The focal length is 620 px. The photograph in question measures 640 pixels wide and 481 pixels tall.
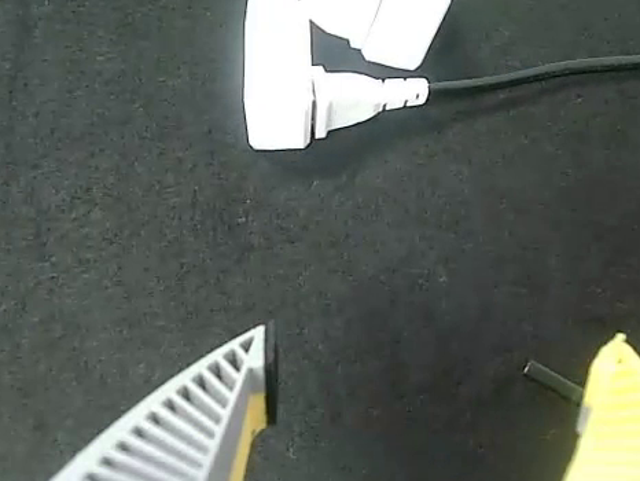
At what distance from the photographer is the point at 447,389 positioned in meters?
0.186

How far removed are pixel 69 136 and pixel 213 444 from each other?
15.7 centimetres

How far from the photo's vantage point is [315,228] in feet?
0.668

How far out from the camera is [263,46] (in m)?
0.195

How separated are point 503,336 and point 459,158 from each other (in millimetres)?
61

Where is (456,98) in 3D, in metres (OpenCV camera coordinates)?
(0.048, -0.050, 0.222)

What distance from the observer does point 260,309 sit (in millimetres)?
194

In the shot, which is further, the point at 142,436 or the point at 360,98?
the point at 360,98

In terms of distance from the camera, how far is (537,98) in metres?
0.222

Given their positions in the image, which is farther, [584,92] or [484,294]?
[584,92]

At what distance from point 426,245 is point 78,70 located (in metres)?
0.138

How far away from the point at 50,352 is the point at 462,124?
15.4 cm

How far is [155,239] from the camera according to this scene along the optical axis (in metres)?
0.202

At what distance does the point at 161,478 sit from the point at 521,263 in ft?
0.478

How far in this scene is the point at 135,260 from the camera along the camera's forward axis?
0.199 metres

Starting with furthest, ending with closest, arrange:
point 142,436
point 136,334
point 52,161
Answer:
point 52,161 → point 136,334 → point 142,436

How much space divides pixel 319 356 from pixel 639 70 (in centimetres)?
15.3

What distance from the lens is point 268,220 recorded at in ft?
0.671

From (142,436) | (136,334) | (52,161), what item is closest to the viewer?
(142,436)

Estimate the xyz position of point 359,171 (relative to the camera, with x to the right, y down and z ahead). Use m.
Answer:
(0.013, -0.023, 0.211)

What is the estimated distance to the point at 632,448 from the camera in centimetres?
8.9

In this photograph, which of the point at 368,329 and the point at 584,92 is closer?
the point at 368,329

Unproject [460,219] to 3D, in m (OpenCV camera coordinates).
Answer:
(0.046, -0.007, 0.205)
